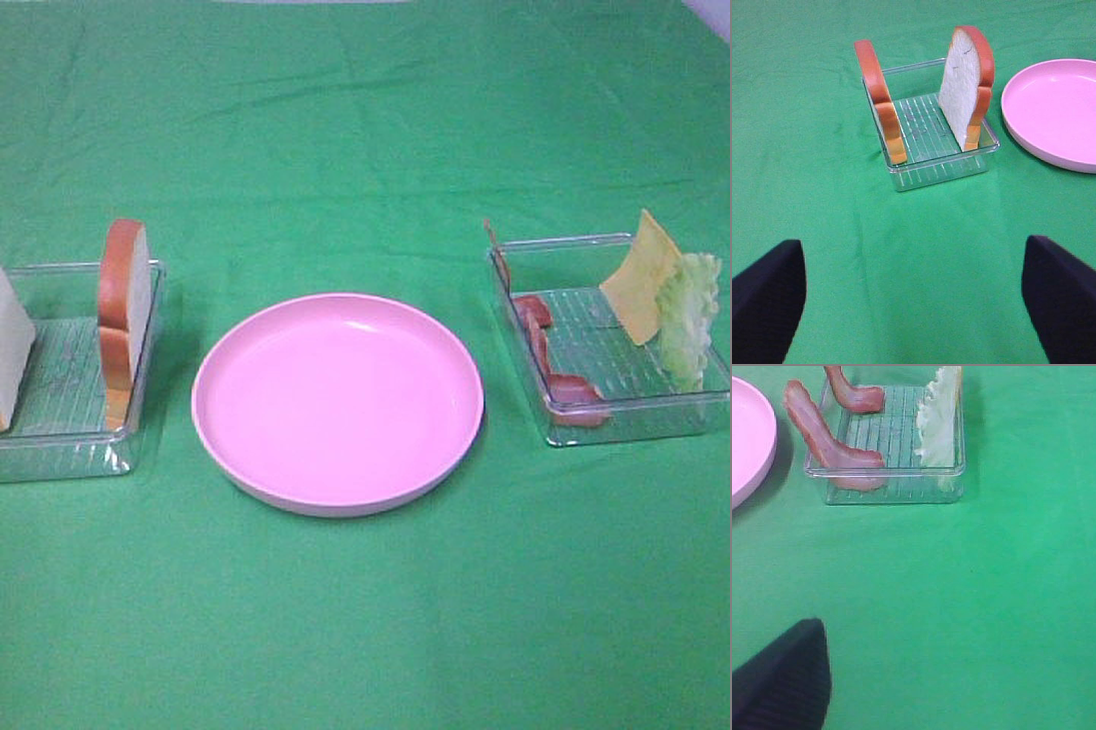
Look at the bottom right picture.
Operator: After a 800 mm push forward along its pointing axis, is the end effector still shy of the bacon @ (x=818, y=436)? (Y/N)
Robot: N
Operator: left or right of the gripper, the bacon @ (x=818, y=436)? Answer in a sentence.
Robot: The side of the gripper that the bacon @ (x=818, y=436) is on is the left.
